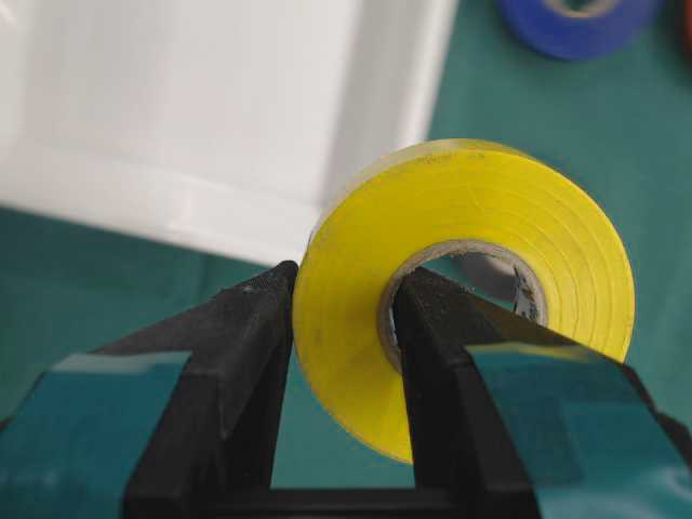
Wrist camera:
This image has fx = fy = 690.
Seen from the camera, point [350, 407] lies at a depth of fifteen centimetres.
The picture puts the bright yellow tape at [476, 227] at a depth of thirteen centimetres.
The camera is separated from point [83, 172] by thirty-four centimetres.
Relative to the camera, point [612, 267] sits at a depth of thirteen centimetres.
